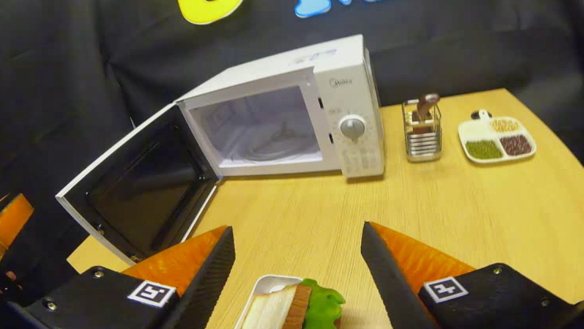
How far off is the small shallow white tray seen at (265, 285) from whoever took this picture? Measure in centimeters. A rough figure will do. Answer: 31
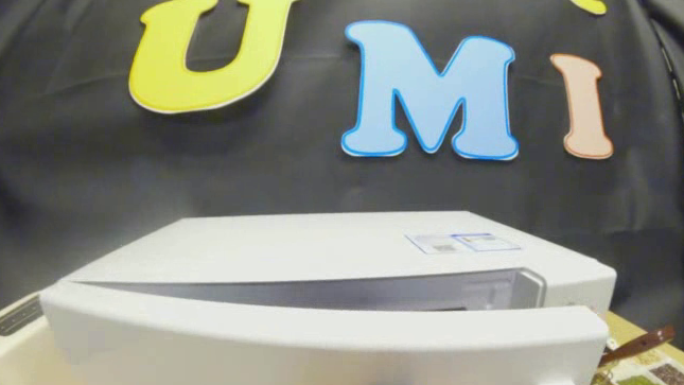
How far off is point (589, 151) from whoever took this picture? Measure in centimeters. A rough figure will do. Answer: 64
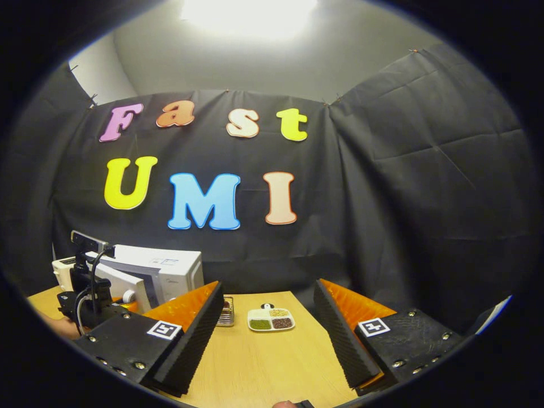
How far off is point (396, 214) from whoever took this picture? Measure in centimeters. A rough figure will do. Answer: 60
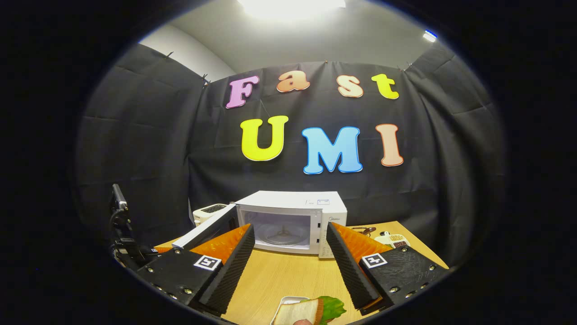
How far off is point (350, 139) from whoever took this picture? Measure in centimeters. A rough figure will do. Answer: 79
